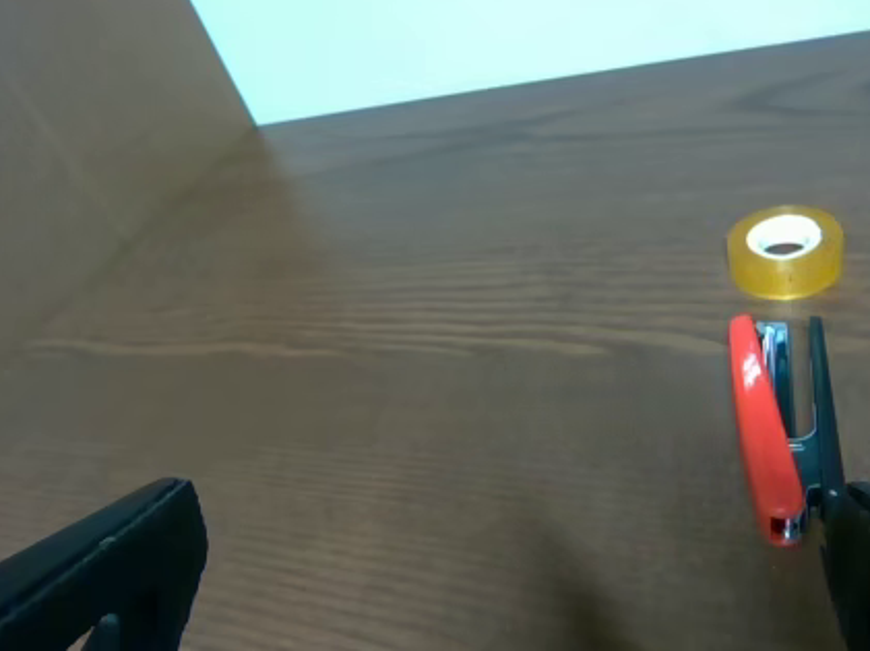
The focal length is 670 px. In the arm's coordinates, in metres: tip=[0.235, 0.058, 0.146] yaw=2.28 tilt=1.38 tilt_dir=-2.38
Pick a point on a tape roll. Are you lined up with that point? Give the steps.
Tape roll: pixel (786, 240)
Going straight down, the gripper lands: below the picture
Offset right in the picture ≈ 0.110 m
Offset up in the picture ≈ 0.230 m
Picture right, in the arm's axes = (cos(yaw), sin(yaw)) = (cos(2.28), sin(2.28)) = (-0.651, 0.759)
Picture up, in the arm's axes = (-sin(yaw), cos(yaw)) = (-0.759, -0.651)
Move = offset right * picture right + offset up * picture up = 0.110 * (-0.651, 0.759) + 0.230 * (-0.759, -0.651) = (-0.246, -0.066) m
Target = tip + move = (0.235, 0.058) + (-0.246, -0.066) = (-0.011, -0.008) m
Distance to move = sqrt((-0.246)^2 + (-0.066)^2) = 0.255 m
Lined up (within 0.02 m)? 0.255 >= 0.02, so no
